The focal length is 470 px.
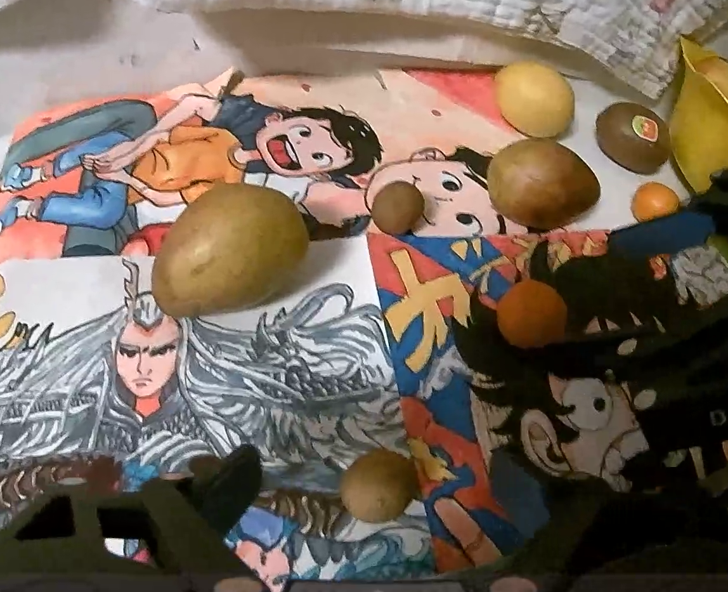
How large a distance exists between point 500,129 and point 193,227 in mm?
240

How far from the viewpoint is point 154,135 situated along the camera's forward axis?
0.902 feet

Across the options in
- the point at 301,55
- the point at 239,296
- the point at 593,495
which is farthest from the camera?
the point at 301,55

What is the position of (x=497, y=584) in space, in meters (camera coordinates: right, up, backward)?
(0.019, -0.041, -0.056)

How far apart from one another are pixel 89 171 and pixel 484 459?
0.895ft

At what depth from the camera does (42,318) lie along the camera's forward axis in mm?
190

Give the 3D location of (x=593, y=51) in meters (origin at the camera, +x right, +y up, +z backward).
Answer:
(0.172, 0.193, -0.295)

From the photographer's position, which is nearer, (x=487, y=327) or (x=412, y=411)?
(x=412, y=411)

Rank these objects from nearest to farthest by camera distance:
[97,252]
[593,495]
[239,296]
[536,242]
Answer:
[593,495] < [239,296] < [97,252] < [536,242]

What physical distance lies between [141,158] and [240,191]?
0.118 metres

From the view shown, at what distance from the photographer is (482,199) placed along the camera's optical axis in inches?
10.95

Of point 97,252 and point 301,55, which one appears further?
point 301,55

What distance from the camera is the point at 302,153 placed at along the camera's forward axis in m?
0.281

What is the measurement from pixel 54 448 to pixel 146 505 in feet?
0.385

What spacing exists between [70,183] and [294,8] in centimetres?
16.7

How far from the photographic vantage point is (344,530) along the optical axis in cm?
16.2

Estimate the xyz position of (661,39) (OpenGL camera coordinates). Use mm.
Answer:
(237, 216, -284)

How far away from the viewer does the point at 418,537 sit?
166 mm

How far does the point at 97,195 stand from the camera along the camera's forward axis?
0.239 m

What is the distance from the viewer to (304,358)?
204mm

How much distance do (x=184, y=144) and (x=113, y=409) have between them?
17.4 centimetres

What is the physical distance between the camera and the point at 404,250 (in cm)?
24.1
